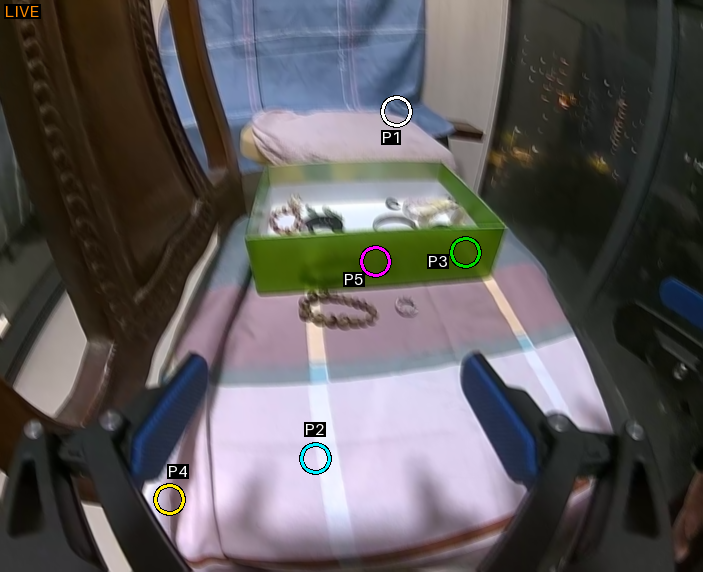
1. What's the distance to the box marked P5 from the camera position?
Around 317 mm.
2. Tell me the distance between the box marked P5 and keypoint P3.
Just about 101 mm.
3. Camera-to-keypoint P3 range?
Close to 325 mm.
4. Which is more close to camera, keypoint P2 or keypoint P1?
Keypoint P2 is nearer.
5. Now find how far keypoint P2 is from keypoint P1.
I get 1030 mm.
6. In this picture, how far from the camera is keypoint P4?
Its depth is about 144 mm.
